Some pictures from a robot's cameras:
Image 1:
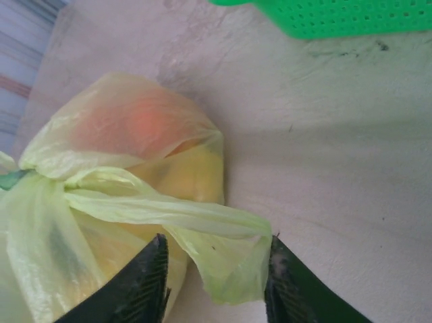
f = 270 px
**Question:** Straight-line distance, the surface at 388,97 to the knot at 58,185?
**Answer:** About 22.7 cm.

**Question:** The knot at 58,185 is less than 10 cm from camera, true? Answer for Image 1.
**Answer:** Nope.

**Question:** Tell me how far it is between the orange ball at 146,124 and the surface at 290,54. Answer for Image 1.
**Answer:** Estimated: 14.4 cm.

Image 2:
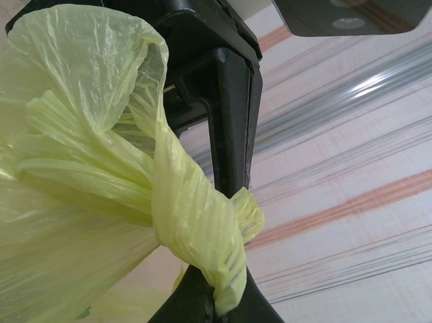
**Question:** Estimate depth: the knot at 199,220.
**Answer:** Approximately 7.2 cm.

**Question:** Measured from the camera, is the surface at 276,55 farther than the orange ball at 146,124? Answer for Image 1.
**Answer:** Yep.

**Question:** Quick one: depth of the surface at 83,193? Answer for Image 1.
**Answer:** About 15.7 cm.

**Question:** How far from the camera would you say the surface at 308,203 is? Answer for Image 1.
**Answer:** Its depth is about 19.4 cm.

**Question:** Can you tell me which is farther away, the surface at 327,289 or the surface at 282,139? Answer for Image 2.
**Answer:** The surface at 282,139, I'd say.

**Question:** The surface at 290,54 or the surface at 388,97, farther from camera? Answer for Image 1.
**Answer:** My answer is the surface at 290,54.

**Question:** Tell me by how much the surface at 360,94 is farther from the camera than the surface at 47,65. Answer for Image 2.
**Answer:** Looks like 63.4 cm.

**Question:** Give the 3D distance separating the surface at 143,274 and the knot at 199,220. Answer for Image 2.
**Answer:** I'd say 40.0 cm.

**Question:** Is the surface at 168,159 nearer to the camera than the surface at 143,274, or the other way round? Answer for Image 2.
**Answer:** The surface at 168,159.

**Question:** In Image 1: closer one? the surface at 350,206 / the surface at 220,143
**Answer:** The surface at 350,206 is closer to the camera.

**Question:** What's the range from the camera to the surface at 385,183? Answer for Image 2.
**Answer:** I'd say 57.5 cm.

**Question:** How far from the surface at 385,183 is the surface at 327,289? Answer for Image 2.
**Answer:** About 25.9 cm apart.

